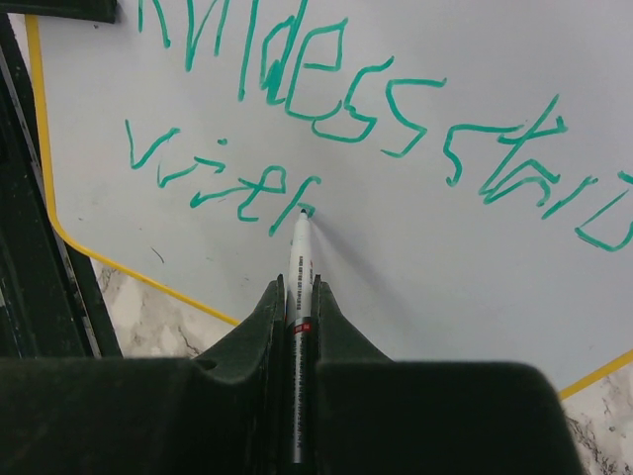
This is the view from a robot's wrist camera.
From the viewpoint of this photo, pixel (543, 330) is 20.6 centimetres away.
From the lens, pixel (63, 26) is about 17.8 centimetres away.
Relative to the camera, pixel (484, 292) sits at a depth of 20.1 centimetres.
The real-world distance between pixel (484, 292) and pixel (171, 109) is approximately 18.2 centimetres.
From the viewpoint of this photo, pixel (171, 109) is 18.8 centimetres away.
Pixel (500, 137) lies at roughly 15.7 centimetres from the camera.
The depth of pixel (148, 205) is 22.9 centimetres.
As the crow flies, pixel (148, 205) to pixel (388, 278) is 14.5 centimetres.
